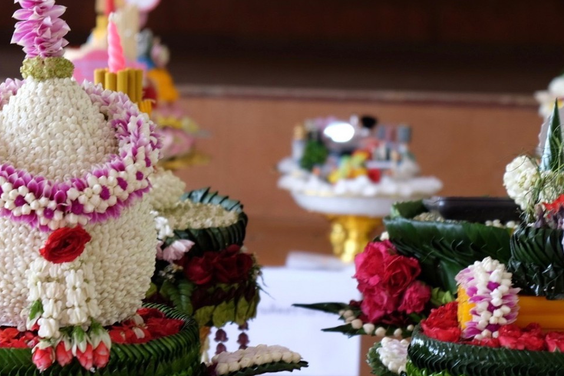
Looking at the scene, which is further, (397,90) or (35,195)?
(397,90)

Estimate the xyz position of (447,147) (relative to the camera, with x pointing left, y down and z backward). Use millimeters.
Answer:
(-618, -152, -8398)

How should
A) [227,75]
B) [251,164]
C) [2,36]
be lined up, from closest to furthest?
[251,164] < [227,75] < [2,36]

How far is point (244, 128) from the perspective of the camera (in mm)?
8465

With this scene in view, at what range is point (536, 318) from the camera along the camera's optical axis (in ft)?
7.19

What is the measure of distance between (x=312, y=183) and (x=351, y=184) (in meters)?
0.17

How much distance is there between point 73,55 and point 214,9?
948 cm

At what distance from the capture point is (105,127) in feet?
6.82

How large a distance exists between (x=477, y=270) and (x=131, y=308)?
333mm

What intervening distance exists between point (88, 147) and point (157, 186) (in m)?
0.85

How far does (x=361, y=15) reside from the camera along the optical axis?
13.6 meters

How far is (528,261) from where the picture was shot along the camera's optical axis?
7.10ft

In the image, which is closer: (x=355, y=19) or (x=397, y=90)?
(x=397, y=90)

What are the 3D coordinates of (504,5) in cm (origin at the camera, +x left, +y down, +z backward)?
(-135, -110, -1361)

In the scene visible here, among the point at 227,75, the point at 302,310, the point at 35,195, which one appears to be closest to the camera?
the point at 35,195

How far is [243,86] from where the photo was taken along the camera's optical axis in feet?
29.1

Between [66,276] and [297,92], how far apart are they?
6.56 meters

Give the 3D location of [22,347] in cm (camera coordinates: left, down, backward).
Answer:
(23, 14, -201)

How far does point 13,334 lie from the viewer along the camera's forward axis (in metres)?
2.04

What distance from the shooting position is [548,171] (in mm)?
2272

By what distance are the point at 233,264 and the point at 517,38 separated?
11.0 meters

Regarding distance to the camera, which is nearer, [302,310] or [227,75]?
[302,310]

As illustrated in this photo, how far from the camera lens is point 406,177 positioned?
524cm
